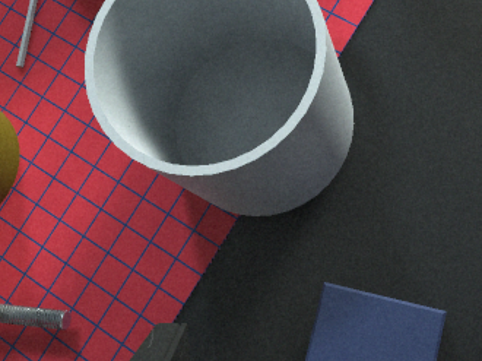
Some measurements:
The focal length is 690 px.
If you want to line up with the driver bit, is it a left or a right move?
Left.
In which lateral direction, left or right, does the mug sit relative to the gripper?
Left.
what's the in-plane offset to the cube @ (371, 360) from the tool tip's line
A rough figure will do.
5 millimeters to the right, 29 millimeters down.
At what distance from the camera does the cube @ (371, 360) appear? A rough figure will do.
Approximately 225 millimeters.
